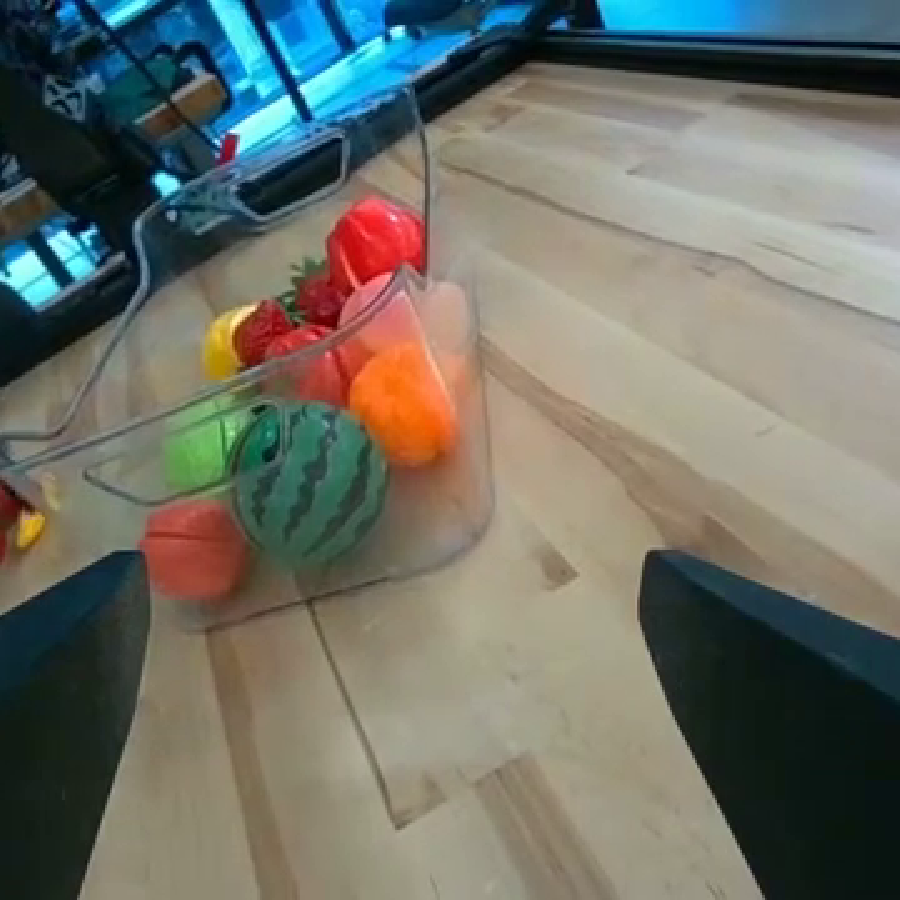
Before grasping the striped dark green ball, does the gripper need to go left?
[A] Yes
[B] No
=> [A]
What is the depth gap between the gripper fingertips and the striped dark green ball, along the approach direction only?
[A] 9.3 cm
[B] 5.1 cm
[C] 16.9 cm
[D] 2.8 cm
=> [C]
